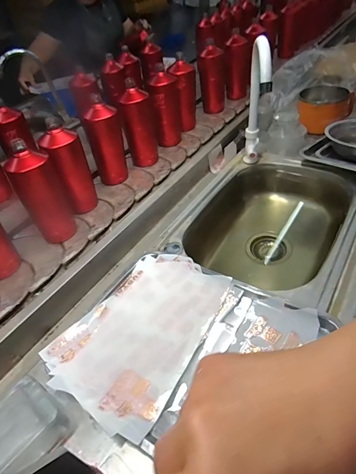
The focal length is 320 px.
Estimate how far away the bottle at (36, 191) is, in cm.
63.2
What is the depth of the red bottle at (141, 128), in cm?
81.1
